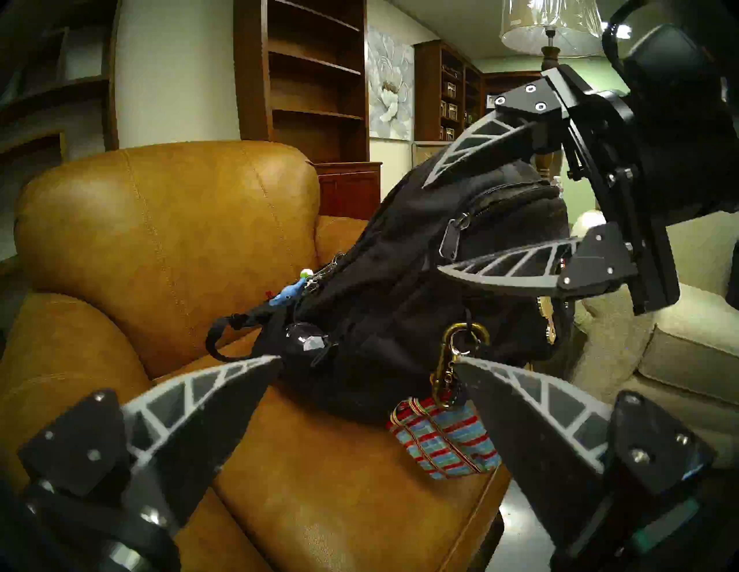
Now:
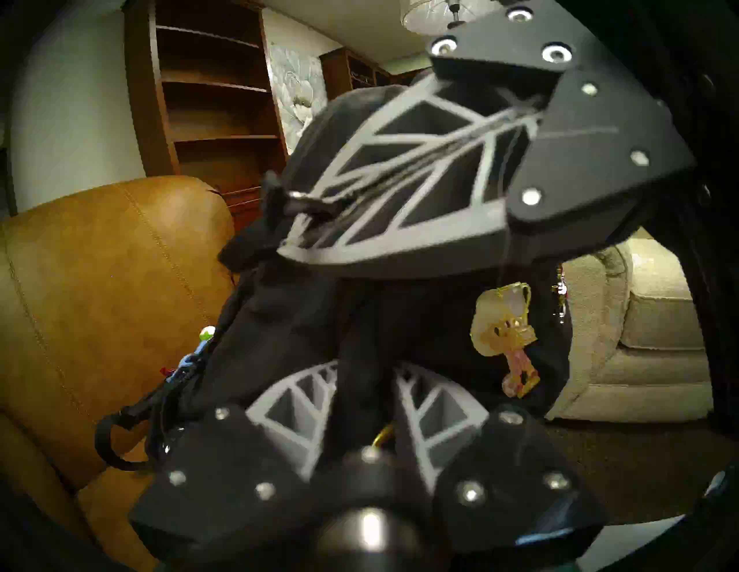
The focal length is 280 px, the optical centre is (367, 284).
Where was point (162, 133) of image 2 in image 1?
[263, 98]
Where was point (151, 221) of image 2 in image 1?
[261, 177]
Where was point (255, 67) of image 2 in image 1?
[352, 49]
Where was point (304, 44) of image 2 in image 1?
[402, 31]
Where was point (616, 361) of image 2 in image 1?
[630, 386]
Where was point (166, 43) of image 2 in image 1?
[274, 13]
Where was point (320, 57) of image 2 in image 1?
[414, 46]
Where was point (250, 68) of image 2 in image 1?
[347, 49]
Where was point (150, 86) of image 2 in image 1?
[256, 51]
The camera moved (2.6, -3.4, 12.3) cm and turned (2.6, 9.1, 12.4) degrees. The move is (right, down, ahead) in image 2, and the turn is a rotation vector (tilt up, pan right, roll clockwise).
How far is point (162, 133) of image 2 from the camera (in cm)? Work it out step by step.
Match in image 1: (263, 98)
Lens distortion: too large to triangulate
Estimated depth: about 118.2 cm
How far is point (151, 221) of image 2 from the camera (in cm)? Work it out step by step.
Match in image 1: (261, 177)
Lens distortion: too large to triangulate
Estimated depth: about 53.7 cm
